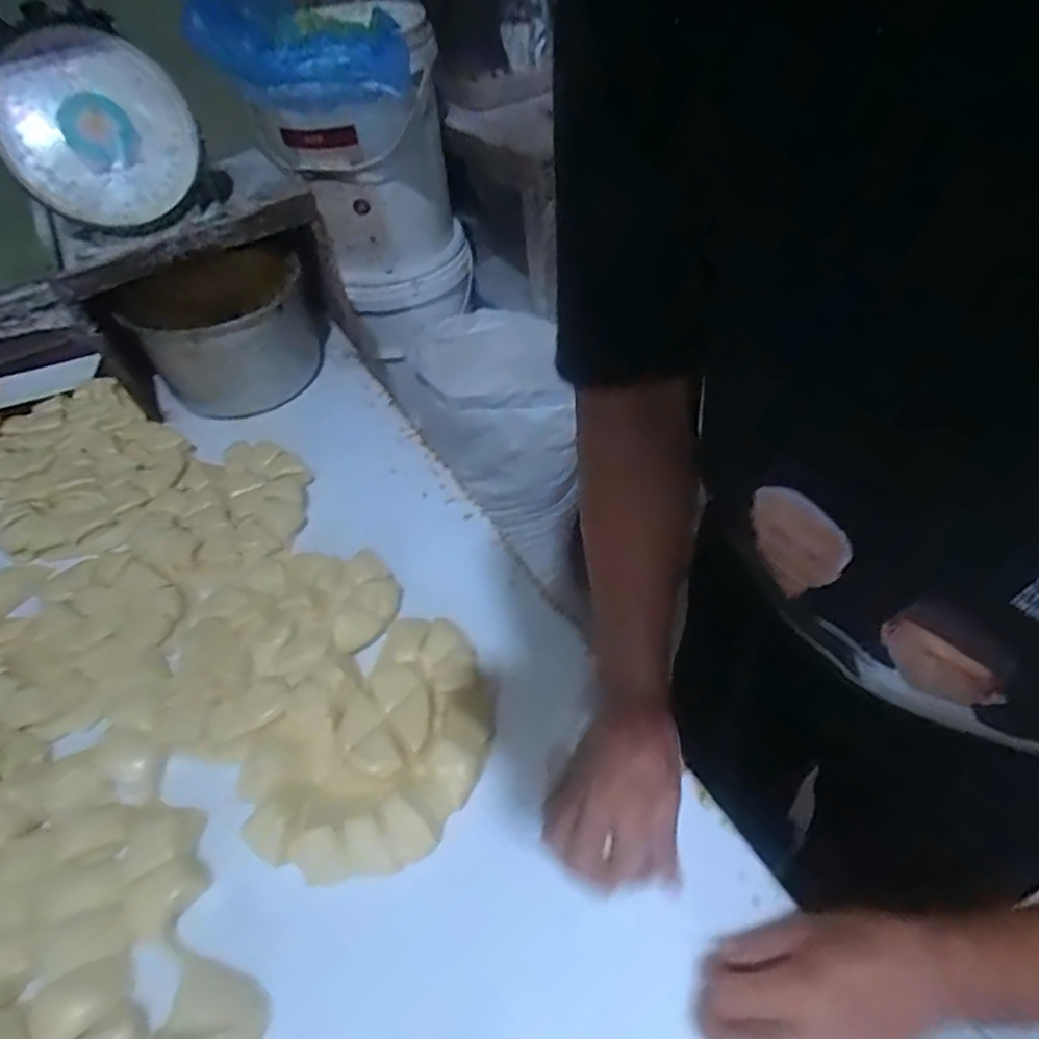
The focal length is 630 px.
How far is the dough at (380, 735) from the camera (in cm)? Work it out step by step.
Edges: (397, 619), (395, 872)
Real span ≈ 21.0 cm
Span in the image = √((397 - 395)² + (872 - 619)²) = 253 px
Depth = focal length · real span / span in the image = 630 · 21.0 / 253 = 52.3 cm
